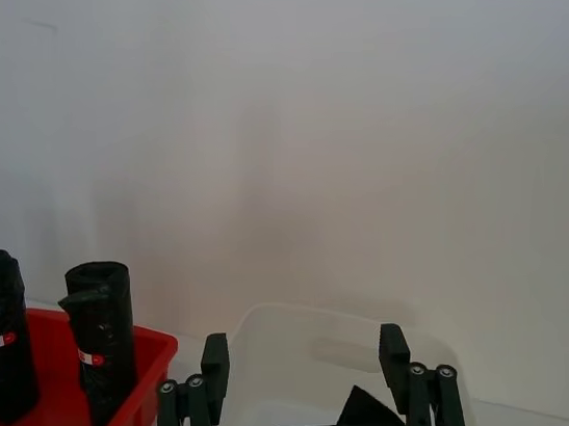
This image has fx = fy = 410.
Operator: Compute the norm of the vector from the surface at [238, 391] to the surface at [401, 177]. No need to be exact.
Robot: 0.26 m
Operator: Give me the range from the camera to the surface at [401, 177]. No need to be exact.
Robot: 0.40 m
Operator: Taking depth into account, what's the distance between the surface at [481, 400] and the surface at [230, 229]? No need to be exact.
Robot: 0.35 m
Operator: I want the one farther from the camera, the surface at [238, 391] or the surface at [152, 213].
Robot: the surface at [152, 213]
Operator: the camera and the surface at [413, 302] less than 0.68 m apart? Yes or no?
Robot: yes
